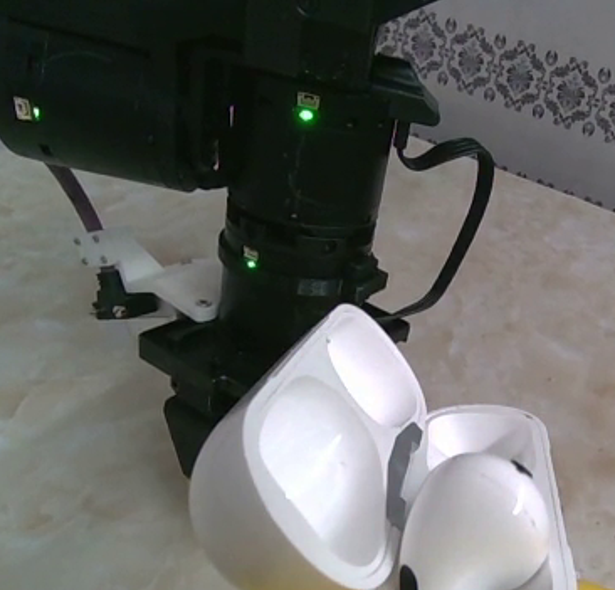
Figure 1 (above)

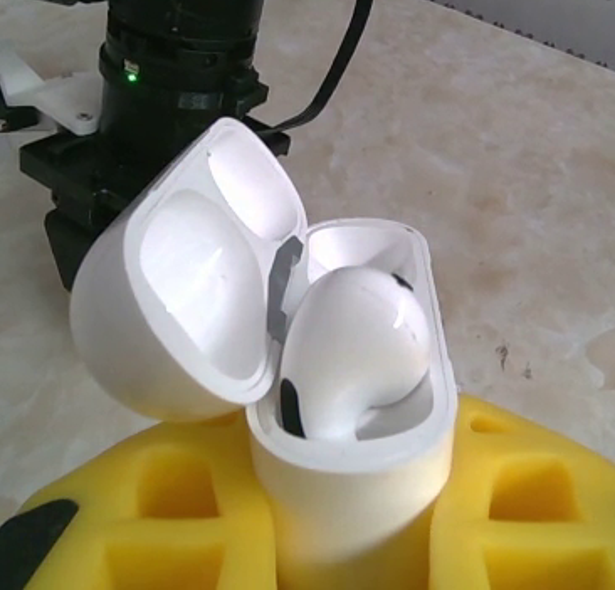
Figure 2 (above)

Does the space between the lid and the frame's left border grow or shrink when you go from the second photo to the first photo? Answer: grow
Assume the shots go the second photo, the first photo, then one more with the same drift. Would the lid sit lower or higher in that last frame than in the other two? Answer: lower
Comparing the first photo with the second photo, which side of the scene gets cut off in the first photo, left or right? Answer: right
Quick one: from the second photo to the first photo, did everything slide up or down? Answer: down
